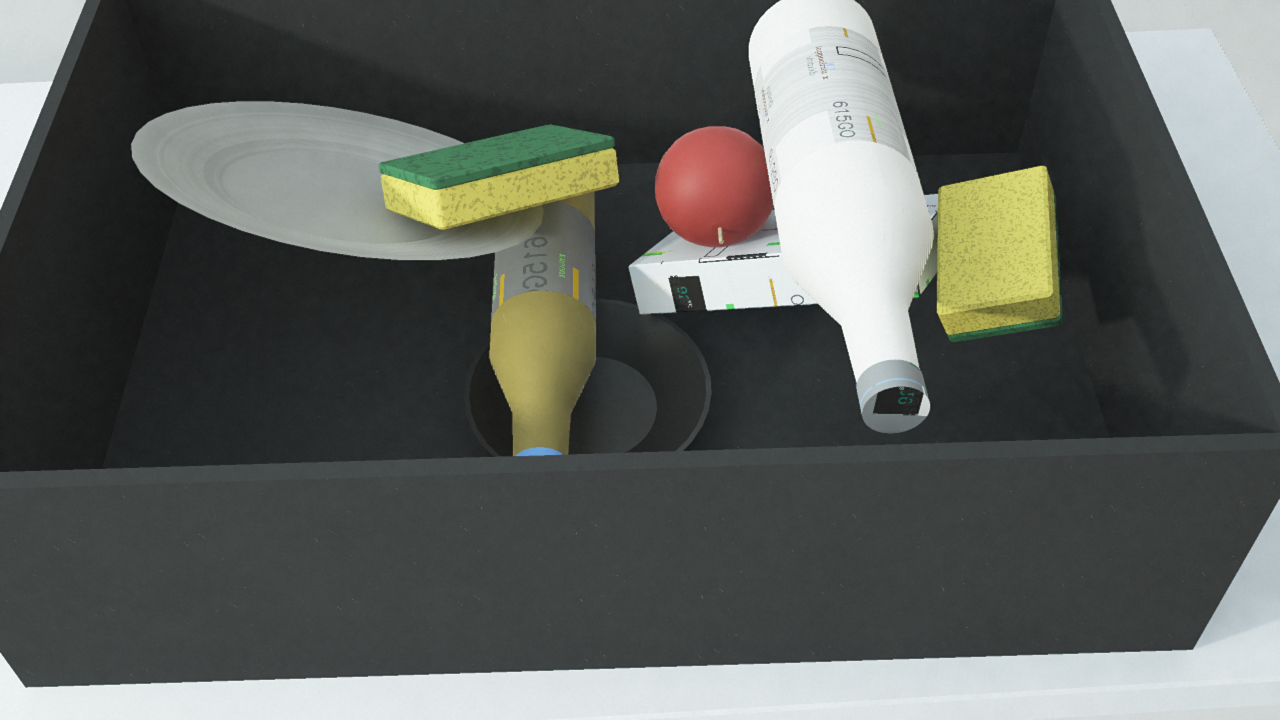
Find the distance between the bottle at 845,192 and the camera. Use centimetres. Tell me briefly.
About 66.5 cm from the camera.
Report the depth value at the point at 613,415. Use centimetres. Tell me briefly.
81.0 cm.
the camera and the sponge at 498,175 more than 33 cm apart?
yes
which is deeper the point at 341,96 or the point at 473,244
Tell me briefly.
The farther one is the point at 341,96.
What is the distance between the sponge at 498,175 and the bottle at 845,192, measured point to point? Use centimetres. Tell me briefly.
That's roughly 18.7 cm.
